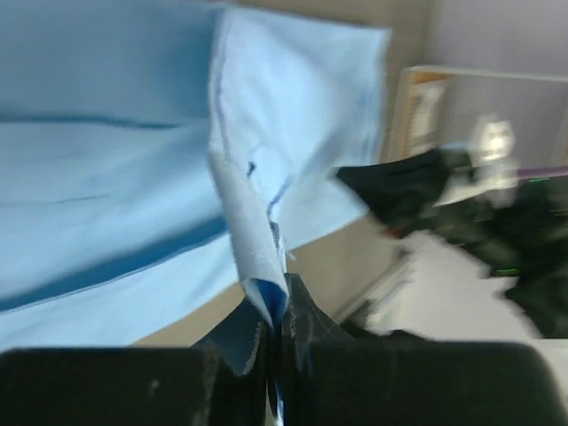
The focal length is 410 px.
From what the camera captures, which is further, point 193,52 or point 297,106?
point 297,106

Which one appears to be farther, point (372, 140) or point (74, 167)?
point (372, 140)

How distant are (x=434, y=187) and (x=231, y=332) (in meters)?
0.317

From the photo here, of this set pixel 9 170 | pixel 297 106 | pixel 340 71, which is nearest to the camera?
pixel 9 170

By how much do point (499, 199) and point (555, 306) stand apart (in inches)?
4.31

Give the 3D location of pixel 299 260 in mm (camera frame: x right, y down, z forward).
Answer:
(20, 61, 518)

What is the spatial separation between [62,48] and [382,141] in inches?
18.56

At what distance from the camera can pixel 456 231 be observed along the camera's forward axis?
0.373 metres

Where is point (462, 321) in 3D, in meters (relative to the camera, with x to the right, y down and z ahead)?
(0.410, 0.249, 0.916)

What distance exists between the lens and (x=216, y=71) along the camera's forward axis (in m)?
0.308

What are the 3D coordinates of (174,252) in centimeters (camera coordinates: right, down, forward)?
(-8.9, 3.2, 33.0)

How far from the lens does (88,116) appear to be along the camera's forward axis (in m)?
0.250

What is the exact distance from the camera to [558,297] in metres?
0.360

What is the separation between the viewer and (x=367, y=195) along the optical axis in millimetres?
414

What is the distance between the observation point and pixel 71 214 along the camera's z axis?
261 mm

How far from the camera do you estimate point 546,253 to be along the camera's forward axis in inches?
14.25

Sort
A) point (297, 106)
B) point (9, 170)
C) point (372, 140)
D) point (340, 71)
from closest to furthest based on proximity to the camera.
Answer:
point (9, 170) → point (297, 106) → point (340, 71) → point (372, 140)

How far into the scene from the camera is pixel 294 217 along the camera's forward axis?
1.526ft

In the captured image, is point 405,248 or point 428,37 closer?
point 428,37

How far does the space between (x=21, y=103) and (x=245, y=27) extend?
0.586 ft

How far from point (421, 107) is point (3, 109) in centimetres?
58.5

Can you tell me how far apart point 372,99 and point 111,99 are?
37.0cm

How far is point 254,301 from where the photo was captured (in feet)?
0.351
